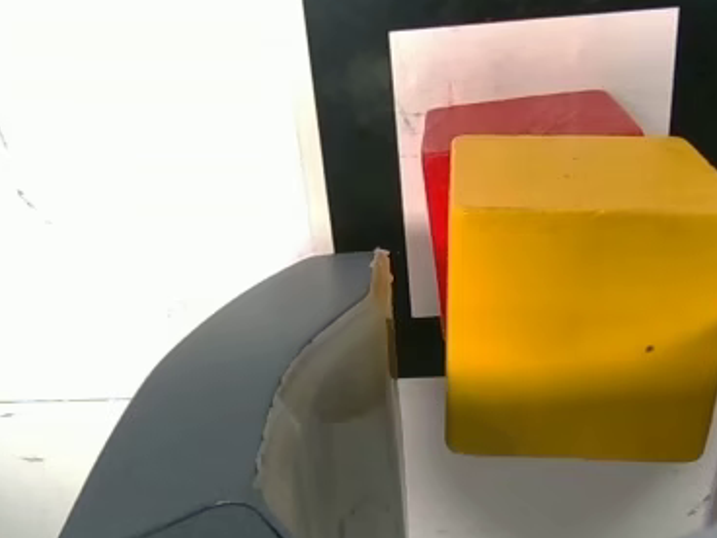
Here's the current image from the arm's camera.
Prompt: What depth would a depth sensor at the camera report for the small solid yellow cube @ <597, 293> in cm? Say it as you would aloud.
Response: ten centimetres

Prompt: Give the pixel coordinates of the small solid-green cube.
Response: not in this picture

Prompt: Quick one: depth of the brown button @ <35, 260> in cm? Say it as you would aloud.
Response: brown button not visible

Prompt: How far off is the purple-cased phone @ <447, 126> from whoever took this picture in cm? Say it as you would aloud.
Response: not in view

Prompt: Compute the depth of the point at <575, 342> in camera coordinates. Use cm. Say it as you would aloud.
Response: eleven centimetres

